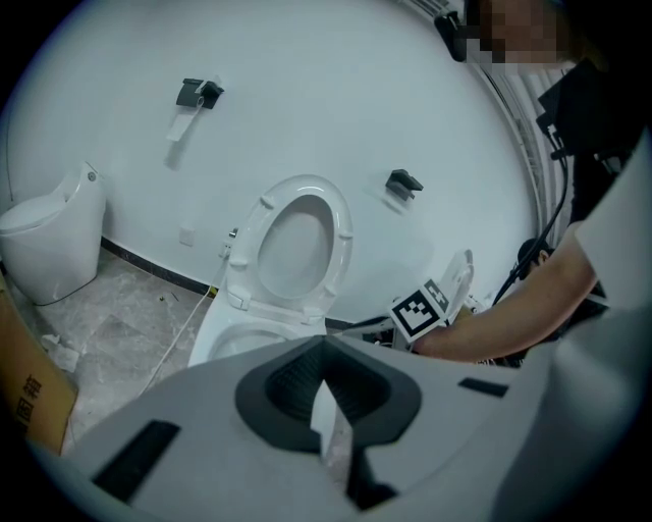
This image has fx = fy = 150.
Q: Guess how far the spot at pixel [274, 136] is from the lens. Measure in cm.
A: 57.1
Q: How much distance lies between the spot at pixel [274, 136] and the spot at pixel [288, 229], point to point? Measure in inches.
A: 19.6
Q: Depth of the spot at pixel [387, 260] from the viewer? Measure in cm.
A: 96.6
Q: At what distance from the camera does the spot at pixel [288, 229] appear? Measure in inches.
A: 18.6
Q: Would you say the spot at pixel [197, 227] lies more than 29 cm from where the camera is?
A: Yes.
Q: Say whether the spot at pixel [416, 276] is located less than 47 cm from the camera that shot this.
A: No.
